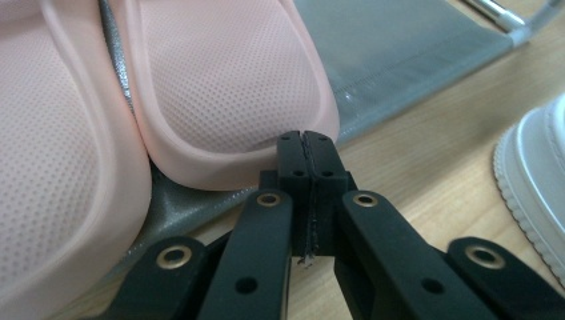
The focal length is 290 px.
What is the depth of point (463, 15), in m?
0.22
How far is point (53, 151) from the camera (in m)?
0.10
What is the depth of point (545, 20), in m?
0.20
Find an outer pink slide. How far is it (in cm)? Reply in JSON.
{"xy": [229, 86], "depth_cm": 11.8}
